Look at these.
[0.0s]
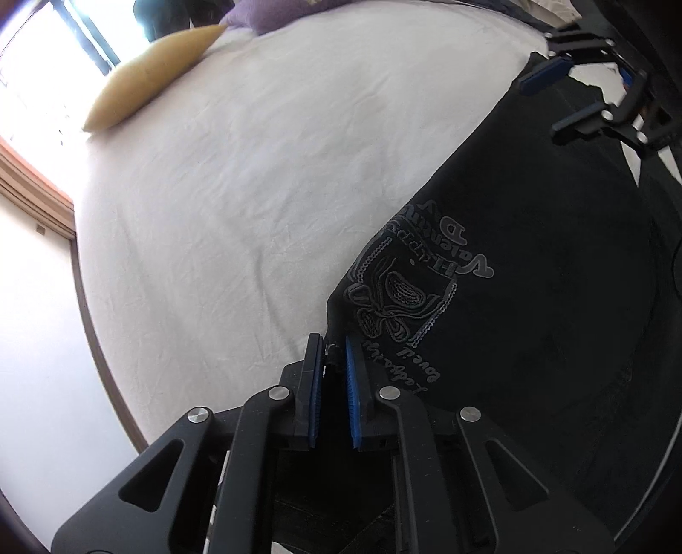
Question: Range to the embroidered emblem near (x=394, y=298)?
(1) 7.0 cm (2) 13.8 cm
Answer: 2

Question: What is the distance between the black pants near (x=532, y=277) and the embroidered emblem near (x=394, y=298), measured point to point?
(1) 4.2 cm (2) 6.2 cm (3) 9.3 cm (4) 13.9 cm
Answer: 3

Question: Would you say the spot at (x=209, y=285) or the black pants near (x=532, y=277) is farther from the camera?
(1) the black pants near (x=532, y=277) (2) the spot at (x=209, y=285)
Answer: 2

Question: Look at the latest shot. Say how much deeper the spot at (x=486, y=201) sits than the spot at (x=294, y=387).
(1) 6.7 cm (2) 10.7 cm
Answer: 1

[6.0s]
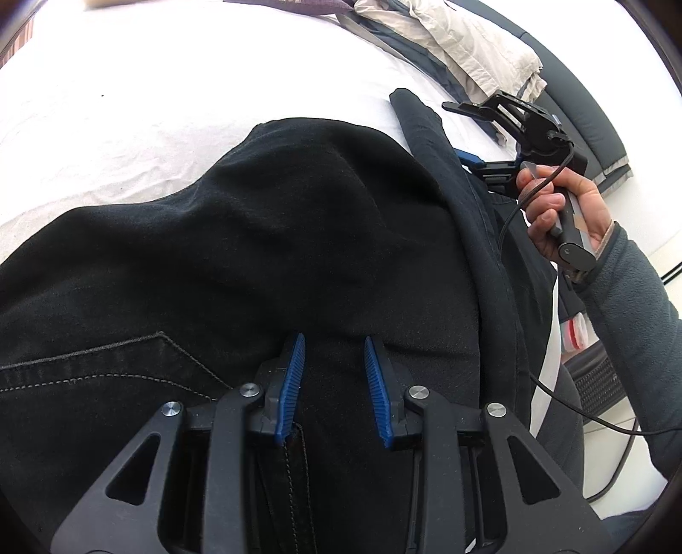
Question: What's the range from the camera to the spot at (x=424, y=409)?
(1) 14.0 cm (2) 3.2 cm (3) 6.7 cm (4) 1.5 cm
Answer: 3

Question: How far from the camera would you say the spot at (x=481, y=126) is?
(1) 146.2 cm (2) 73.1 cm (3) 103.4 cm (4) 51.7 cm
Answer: 2

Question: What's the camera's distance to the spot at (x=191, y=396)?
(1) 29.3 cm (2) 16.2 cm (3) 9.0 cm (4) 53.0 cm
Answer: 3

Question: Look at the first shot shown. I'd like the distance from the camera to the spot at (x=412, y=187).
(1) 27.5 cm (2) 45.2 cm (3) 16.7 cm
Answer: 3

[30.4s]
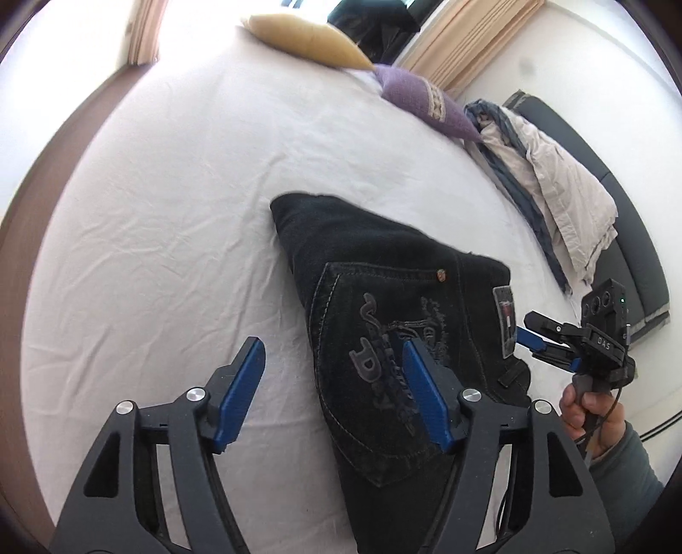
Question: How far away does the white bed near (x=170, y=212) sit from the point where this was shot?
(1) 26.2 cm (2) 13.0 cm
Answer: 2

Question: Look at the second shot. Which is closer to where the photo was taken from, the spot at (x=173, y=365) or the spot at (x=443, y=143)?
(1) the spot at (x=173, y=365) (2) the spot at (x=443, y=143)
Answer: 1

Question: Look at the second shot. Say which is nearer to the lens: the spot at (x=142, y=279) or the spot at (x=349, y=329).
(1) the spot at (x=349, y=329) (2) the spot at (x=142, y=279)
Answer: 2

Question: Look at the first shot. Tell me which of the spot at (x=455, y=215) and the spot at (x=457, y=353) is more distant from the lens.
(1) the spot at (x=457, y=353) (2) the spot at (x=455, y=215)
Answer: 2

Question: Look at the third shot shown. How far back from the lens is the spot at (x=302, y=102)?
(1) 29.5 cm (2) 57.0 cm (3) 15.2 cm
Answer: 1

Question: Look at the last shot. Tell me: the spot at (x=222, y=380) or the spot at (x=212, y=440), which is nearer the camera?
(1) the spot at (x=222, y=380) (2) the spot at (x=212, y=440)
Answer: 2

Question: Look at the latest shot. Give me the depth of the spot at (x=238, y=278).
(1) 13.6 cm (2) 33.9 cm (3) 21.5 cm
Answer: 1

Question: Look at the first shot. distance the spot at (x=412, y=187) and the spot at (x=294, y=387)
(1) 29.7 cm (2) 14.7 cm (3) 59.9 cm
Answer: 2

